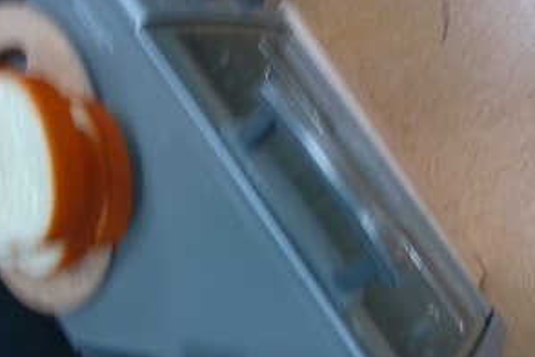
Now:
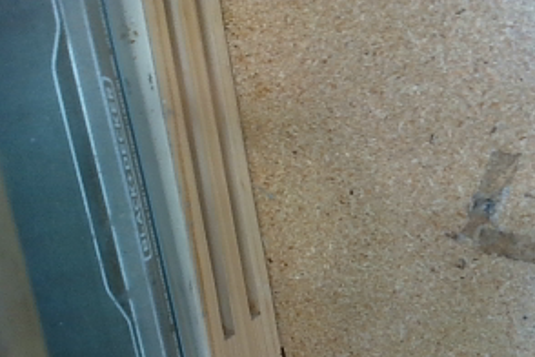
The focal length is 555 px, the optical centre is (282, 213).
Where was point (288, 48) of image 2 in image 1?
[414, 99]
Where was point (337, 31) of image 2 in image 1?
[437, 81]
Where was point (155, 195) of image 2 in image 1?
[395, 176]
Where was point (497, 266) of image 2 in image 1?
out of view
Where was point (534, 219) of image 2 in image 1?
out of view
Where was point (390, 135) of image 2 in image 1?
[485, 116]
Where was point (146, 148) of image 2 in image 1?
[383, 157]
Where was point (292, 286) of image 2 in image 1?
[464, 216]
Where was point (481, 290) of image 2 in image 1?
out of view
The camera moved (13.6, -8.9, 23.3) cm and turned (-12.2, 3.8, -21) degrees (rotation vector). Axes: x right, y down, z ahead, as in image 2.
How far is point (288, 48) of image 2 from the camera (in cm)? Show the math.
Match in image 1: (414, 99)
Lens distortion: small
Without the rotation = (414, 99) rotated by (12.2, -3.8, 21) degrees = (438, 26)
Parallax in x = 438 - 288 = 150 px
Pixels from centre = 438 - 282 = 156 px
Depth = (focal length · move right - pixels from centre · move ahead) / parallax = (555 · 13.6 - 156 · 23.3) / 150 = (7548 - 3634.8) / 150 = 3913.2 / 150 = 26.1 cm
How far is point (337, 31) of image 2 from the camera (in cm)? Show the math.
Match in image 1: (437, 81)
Lens distortion: small
Without the rotation = (437, 81) rotated by (12.2, -3.8, 21) degrees = (468, 17)
Parallax in x = 468 - 337 = 131 px
Pixels from centre = 468 - 282 = 186 px
Depth = (focal length · move right - pixels from centre · move ahead) / parallax = (555 · 13.6 - 186 · 23.3) / 131 = (7548 - 4333.8) / 131 = 3214.2 / 131 = 24.5 cm
